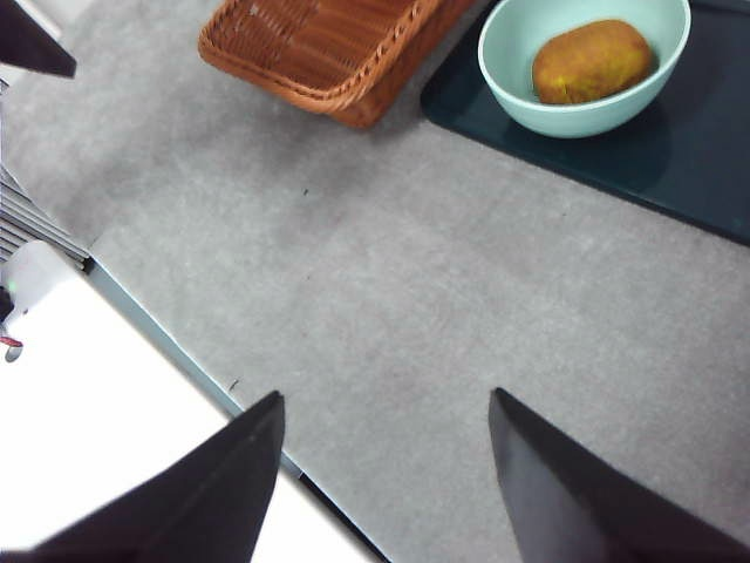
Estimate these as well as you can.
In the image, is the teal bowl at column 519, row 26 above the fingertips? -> yes
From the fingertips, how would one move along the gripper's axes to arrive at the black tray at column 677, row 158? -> right by 17.8 cm, then up by 2.4 cm, then forward by 22.4 cm
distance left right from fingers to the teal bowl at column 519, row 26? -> right by 9.1 cm
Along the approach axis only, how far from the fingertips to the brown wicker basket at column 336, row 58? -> 39.8 cm
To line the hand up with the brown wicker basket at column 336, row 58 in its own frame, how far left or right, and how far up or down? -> left by 4.1 cm, then up by 8.5 cm
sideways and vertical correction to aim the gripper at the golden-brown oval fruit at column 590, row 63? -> right by 12.3 cm, then up by 7.8 cm
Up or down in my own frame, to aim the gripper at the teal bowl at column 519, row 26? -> up
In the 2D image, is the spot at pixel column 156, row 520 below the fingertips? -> yes
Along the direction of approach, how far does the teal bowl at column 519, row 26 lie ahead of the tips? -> 29.2 cm
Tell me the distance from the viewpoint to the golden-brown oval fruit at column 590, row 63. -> 31.8 cm
